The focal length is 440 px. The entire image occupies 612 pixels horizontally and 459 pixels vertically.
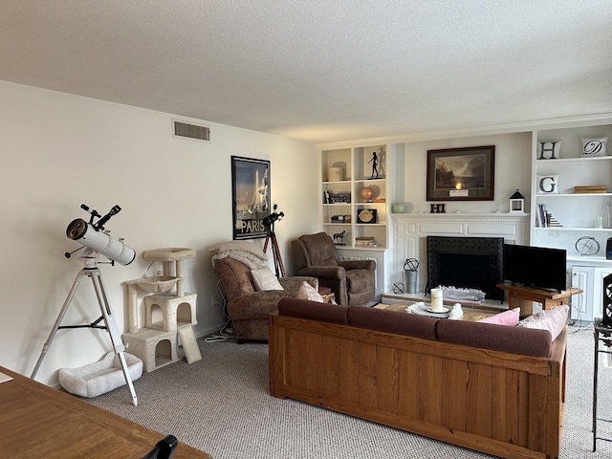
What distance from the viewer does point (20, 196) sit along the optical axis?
3273mm

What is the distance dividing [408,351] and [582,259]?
3.52 meters

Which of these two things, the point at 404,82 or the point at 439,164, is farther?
the point at 439,164

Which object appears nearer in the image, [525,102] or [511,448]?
[511,448]

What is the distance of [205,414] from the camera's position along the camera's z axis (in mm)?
3057

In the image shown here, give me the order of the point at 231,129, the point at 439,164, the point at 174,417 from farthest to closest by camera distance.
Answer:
the point at 439,164
the point at 231,129
the point at 174,417

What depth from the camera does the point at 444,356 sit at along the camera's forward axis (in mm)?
2557

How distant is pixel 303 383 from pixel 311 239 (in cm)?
313

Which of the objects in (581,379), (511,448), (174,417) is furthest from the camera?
(581,379)

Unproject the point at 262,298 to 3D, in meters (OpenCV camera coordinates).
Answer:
(-0.43, 0.69, 4.35)

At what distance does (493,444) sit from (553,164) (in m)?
4.17

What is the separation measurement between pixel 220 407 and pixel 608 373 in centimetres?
319

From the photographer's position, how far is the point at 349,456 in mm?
2508

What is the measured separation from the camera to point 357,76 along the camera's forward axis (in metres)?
3.18

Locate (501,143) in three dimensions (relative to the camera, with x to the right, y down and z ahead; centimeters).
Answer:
(260, -114, 583)

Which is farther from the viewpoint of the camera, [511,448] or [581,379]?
[581,379]

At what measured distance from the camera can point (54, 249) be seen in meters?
3.51

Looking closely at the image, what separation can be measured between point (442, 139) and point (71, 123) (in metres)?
4.45

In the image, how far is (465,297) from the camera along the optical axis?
19.0 ft

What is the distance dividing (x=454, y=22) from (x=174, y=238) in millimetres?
3323

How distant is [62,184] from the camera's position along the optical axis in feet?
11.6

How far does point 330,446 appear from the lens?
2.62m

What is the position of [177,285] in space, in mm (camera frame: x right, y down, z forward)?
(-1188, 517, 4051)
